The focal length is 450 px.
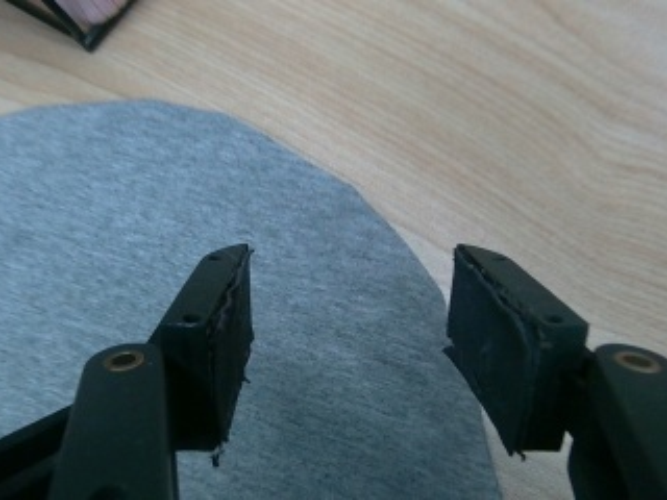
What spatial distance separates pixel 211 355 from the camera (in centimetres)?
6.9

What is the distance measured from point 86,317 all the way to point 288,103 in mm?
92

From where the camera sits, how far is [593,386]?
0.213 feet

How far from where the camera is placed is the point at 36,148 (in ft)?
0.47

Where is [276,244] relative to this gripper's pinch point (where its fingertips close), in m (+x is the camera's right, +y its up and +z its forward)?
(-0.021, 0.008, 0.019)

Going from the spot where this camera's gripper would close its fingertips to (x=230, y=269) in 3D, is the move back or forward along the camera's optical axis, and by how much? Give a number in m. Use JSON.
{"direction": "back", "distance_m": 0.027}

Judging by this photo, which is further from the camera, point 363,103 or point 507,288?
point 363,103

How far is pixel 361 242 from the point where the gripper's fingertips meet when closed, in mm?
19

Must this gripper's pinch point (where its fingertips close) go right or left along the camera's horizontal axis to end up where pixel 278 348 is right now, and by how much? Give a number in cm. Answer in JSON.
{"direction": "left", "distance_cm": 1.9}

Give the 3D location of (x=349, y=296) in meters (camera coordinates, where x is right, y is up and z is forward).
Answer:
(0.004, -0.013, 0.127)

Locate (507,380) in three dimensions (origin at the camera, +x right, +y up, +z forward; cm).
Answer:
(2.9, -2.2, 7.7)

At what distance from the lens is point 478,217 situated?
140 mm

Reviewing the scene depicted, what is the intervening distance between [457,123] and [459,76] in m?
0.02

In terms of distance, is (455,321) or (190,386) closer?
(190,386)

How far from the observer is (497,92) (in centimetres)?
15.0

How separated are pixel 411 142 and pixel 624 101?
2.75 inches

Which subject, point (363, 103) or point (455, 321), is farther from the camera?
point (363, 103)

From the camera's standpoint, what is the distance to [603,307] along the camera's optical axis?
0.434ft

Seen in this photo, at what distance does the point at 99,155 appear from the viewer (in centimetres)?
14.1

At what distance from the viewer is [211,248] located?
132 millimetres

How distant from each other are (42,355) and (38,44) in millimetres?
113

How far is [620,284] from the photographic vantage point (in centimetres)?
13.4

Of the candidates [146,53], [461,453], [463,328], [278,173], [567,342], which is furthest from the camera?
[146,53]

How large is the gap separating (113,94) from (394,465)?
147mm

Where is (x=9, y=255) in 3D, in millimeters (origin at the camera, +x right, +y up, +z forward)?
(-99, -2, 134)

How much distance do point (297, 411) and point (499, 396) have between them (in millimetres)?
58

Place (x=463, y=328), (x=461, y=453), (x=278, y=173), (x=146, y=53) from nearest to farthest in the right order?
(x=463, y=328) < (x=461, y=453) < (x=278, y=173) < (x=146, y=53)
